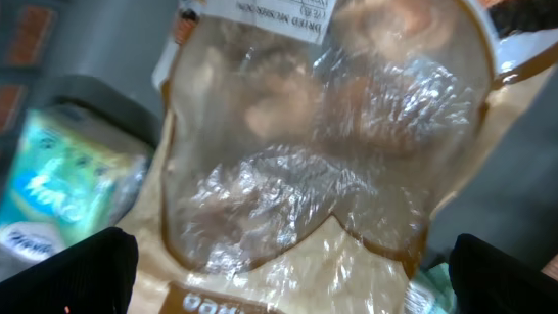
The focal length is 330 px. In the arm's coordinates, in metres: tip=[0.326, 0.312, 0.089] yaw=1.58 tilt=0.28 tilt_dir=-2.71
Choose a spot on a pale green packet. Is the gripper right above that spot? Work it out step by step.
Pale green packet: at (81, 162)
Where the gripper would land: (304, 174)
Error right in the image ≈ -0.095 m
Error up in the image ≈ 0.009 m
Image right, in the arm's axes = (cos(yaw), sin(yaw)) = (cos(1.58), sin(1.58)) = (-0.009, 1.000)
Image up, in the arm's axes = (-sin(yaw), cos(yaw)) = (-1.000, -0.009)
Move = error right · image right + error up · image up = -0.095 · (-0.009, 1.000) + 0.009 · (-1.000, -0.009) = (-0.008, -0.095) m
New position = tip + move = (0.326, 0.312) + (-0.008, -0.095) = (0.318, 0.217) m
Distance to move = √((-0.008)² + (-0.095)²) = 0.095 m
Lined up (within 0.02 m)? 0.095 ≥ 0.02, so no
